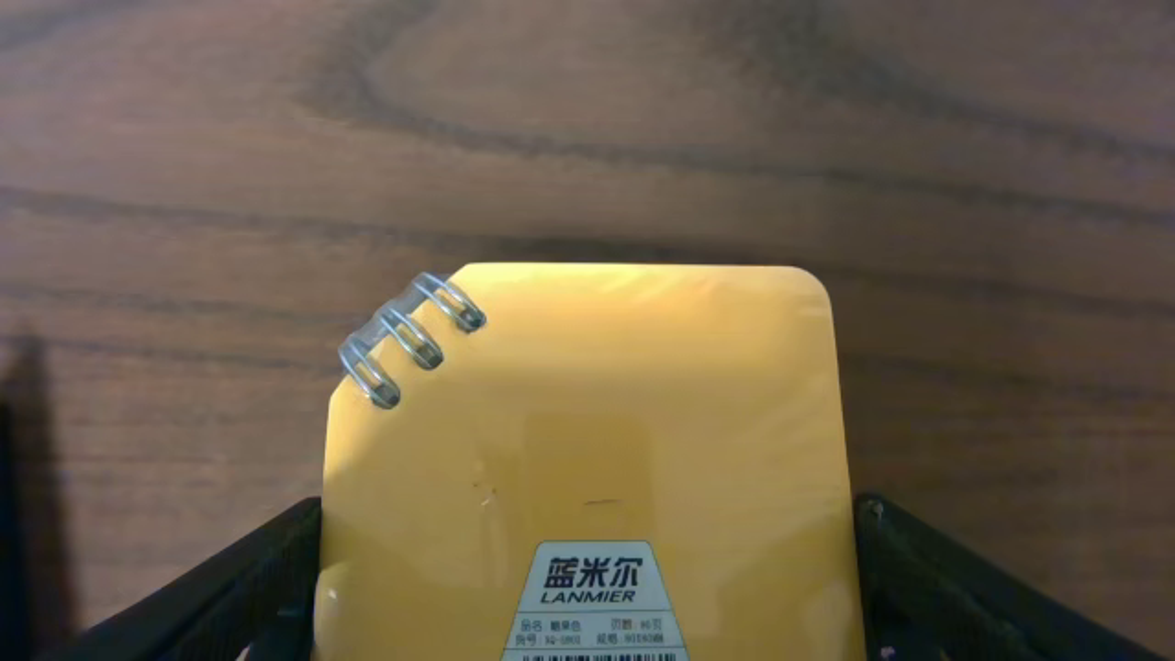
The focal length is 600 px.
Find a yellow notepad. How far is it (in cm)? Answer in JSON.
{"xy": [584, 492], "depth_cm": 8.2}
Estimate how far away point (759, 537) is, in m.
0.08
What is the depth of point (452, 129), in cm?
12.4
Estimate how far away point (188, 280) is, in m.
0.12
